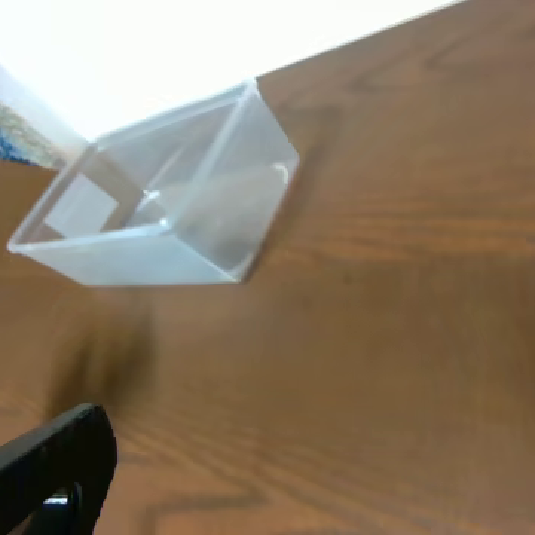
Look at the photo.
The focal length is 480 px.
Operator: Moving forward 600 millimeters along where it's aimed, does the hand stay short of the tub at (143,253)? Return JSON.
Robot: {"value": false}
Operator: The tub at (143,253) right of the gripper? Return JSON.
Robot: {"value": false}
